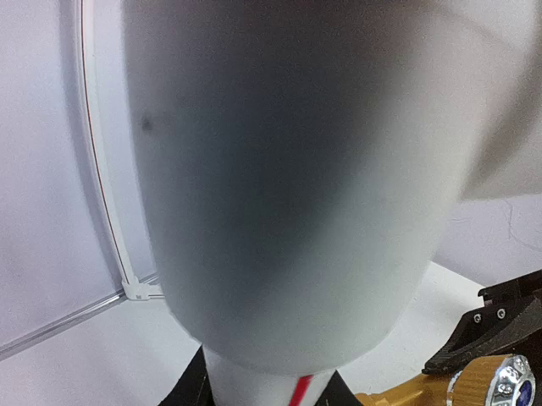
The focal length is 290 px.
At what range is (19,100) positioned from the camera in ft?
0.972

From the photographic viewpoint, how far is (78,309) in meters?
0.469

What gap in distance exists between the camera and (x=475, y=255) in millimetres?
611

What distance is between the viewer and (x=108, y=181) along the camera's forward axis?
44.2cm

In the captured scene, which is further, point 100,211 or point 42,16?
point 100,211

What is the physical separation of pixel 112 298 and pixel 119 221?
0.543ft

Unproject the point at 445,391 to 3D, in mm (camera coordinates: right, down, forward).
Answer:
(95, 101, 106)

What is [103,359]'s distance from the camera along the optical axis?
1.266 feet

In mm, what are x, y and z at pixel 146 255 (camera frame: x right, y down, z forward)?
(-252, 123, 576)

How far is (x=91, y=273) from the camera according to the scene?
1.576 feet

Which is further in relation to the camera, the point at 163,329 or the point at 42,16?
the point at 163,329

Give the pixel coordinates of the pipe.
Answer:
(287, 169)

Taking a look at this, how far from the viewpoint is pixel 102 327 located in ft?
1.453

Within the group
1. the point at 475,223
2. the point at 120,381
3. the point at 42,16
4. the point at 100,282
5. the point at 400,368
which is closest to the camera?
the point at 42,16

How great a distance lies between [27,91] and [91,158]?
0.157 m

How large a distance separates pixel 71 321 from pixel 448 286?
33.17 inches

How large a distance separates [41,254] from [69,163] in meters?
0.169

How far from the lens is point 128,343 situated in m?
0.423
